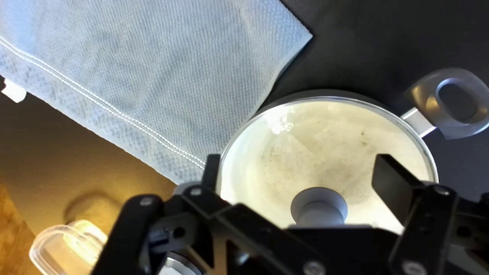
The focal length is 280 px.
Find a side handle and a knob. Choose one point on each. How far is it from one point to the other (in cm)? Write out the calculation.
Side handle: pixel (458, 102), depth: about 28.7 cm
Knob: pixel (321, 206), depth: about 31.1 cm
Gap in the image plane: about 17.4 cm
Depth gap = 31.1 - 28.7 = 2.4 cm
Straight-line distance = sqrt(gap in the image plane^2 + depth gap^2) = sqrt(17.4^2 + 2.4^2) = 17.6 cm
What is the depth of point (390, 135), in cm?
37.3
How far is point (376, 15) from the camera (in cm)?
32.3
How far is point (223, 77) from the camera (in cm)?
38.7
